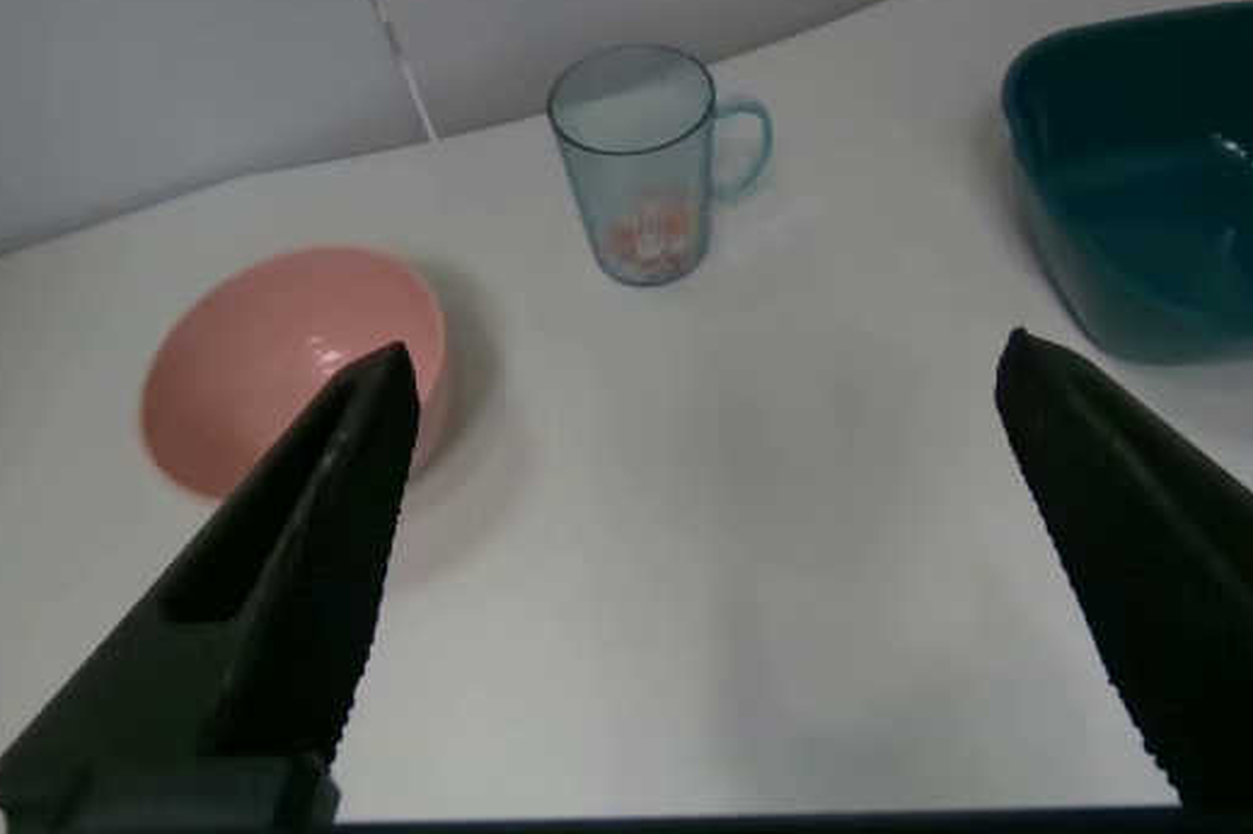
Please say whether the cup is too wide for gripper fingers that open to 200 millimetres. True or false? false
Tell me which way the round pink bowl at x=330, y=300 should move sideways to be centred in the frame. right
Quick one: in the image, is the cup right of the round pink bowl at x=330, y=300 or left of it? right
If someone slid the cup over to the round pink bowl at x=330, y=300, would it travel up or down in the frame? down
